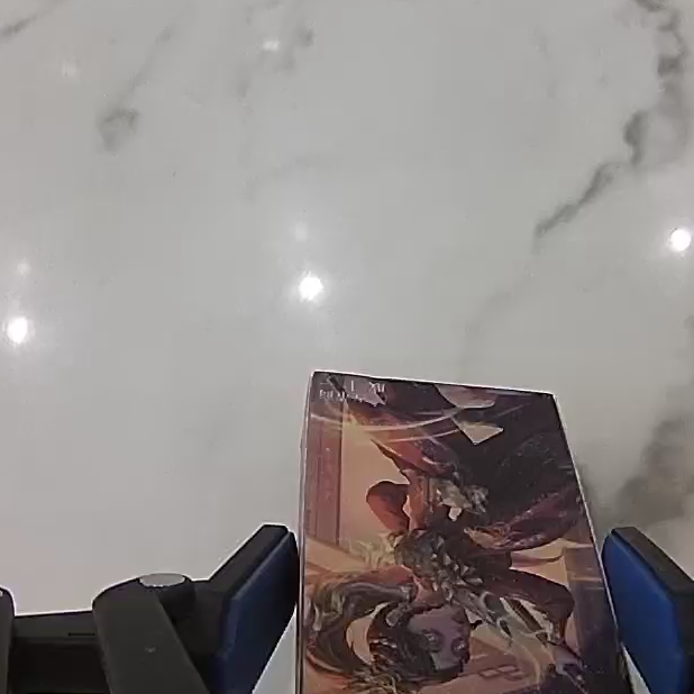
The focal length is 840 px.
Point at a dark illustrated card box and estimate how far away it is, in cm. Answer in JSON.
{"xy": [456, 584], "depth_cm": 13.3}
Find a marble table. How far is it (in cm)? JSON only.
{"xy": [225, 100], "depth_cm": 28.3}
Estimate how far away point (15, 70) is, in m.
0.285
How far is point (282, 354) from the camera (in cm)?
23.1
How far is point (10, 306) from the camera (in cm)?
22.9
